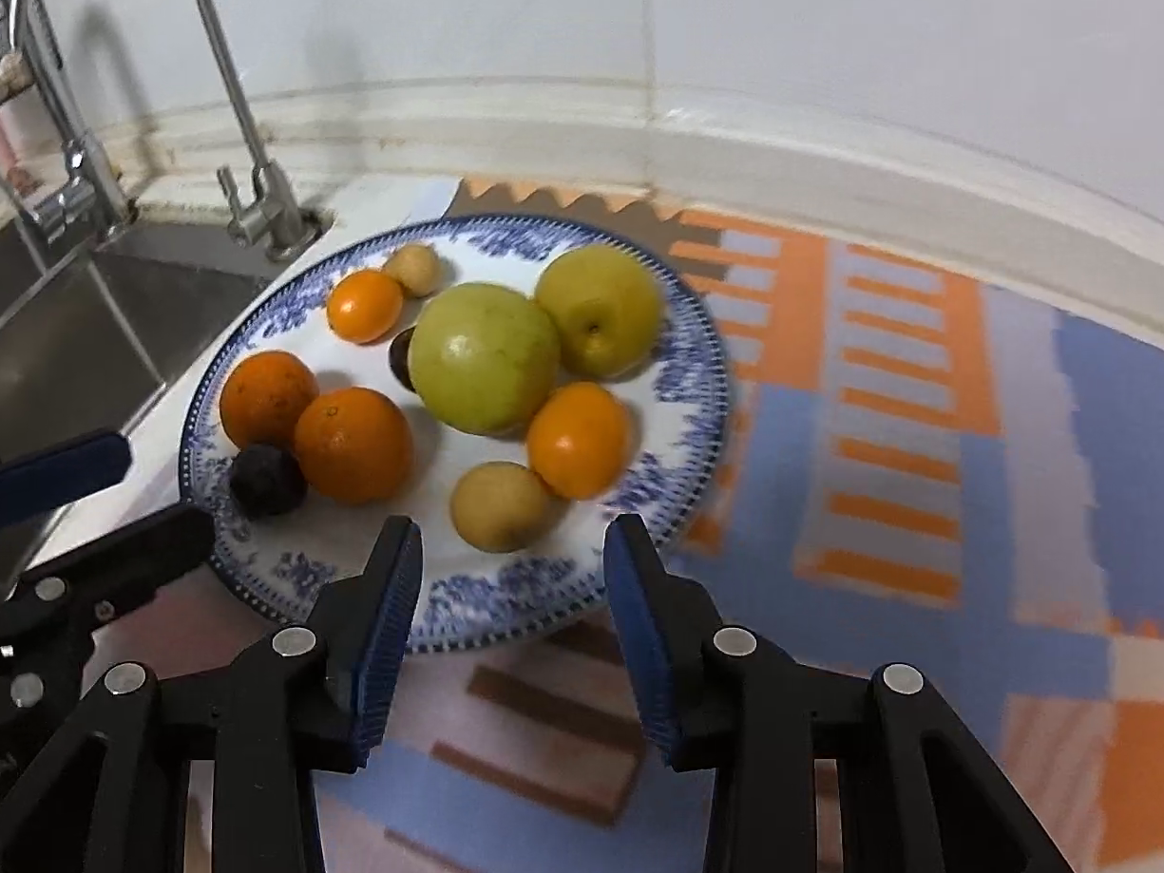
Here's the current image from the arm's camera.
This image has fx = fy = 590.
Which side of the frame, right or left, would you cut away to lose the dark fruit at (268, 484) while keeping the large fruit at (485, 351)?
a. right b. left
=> b.
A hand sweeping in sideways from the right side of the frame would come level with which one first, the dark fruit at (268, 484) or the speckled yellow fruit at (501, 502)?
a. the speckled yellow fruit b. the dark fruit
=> a.
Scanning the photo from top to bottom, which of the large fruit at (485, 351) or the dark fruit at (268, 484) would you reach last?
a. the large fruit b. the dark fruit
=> b.
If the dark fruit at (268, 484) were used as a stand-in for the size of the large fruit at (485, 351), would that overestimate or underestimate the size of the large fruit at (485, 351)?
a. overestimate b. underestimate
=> b.
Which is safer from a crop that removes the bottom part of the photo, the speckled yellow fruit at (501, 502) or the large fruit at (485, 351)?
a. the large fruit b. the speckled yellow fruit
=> a.
